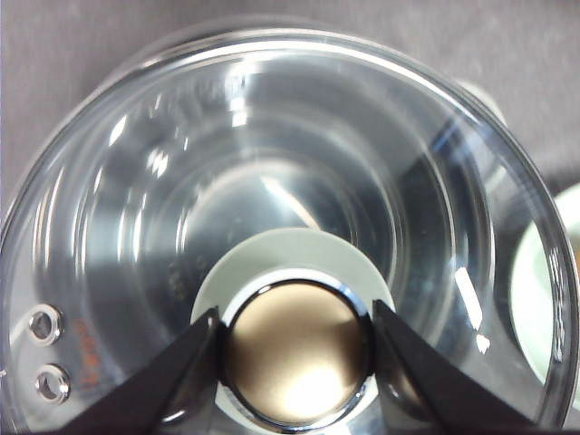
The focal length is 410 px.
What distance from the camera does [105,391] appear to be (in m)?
0.190

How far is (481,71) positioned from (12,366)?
405mm

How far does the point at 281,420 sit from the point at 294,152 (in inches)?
7.86

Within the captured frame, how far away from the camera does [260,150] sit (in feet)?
0.925

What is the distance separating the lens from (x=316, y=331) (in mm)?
116

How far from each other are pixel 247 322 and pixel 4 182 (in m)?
0.322

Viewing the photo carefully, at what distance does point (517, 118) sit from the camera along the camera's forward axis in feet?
1.250

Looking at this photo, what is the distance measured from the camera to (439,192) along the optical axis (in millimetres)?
243

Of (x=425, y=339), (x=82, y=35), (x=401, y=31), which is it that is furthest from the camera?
(x=401, y=31)

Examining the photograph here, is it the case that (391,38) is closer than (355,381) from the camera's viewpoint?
No

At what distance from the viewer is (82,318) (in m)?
0.196

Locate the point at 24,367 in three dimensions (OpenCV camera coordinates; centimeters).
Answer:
(-11.7, 6.4, 17.4)

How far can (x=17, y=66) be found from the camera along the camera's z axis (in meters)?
0.341

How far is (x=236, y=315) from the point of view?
0.116m

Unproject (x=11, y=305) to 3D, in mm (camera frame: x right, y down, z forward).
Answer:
(-122, 37, 173)

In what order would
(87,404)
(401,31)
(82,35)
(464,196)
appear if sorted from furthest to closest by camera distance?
(401,31) → (82,35) → (464,196) → (87,404)

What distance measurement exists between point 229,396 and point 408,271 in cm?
19.9

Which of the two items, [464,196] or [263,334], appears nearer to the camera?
[263,334]

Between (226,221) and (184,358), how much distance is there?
21.4cm

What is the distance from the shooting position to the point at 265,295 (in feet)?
0.384

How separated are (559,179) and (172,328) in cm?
35.8

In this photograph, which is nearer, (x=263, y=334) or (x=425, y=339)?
(x=263, y=334)

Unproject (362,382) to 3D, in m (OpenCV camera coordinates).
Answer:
(0.017, 0.046, 0.114)
